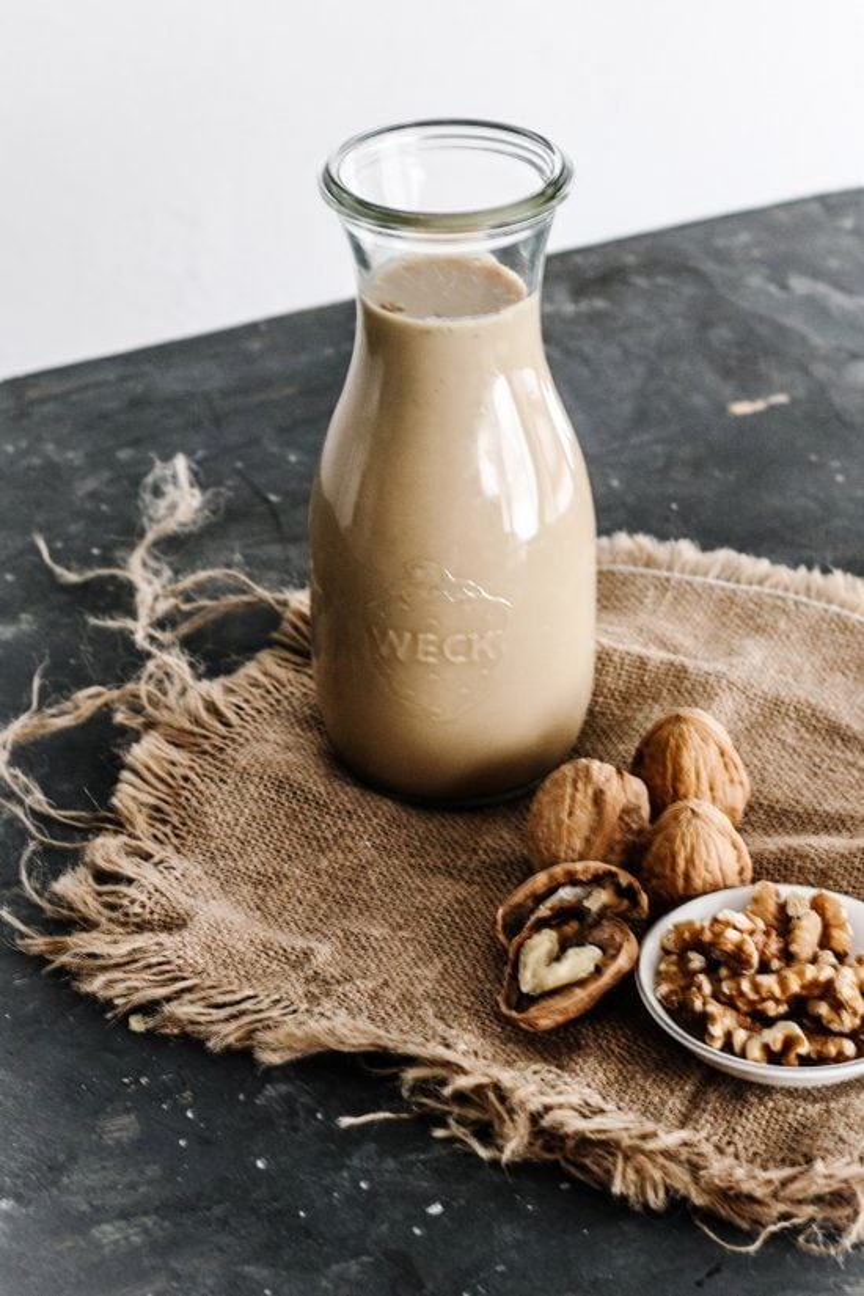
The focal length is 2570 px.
how wide would u say the whole walnut at <586, 814> is
=> 36 mm.
i wonder if the walnut at <566, 941> is wider than 80 mm
(Y/N)
=> N.
Determine the length of the bottle rim at <439, 140>.
=> 70 mm.
How far from the camera would you say the walnut in shell at <571, 897> is?
=> 716 mm.
What's the physical length of the glass carafe at <451, 475>?
=> 193 mm.
